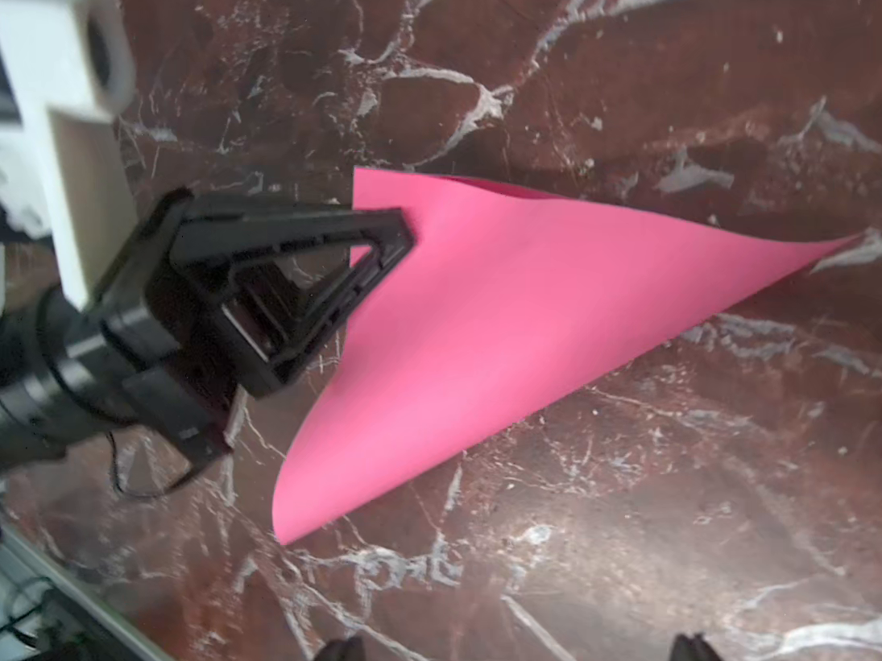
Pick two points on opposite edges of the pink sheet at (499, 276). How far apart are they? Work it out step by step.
Actual span: about 8.7 cm
Opposite edges: (446, 178), (564, 395)
Span in pixels = sqrt((564 - 446)^2 + (395 - 178)^2) = 247 px
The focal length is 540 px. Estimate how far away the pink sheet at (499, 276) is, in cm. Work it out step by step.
Depth = focal length * actual span / span in pixels = 540 * 8.7 / 247 = 19.0 cm
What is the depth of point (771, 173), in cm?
17.6
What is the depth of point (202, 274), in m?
0.192
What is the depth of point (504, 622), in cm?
23.7
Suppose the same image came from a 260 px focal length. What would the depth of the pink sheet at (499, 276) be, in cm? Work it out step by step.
Depth = focal length * actual span / span in pixels = 260 * 8.7 / 247 = 9.2 cm
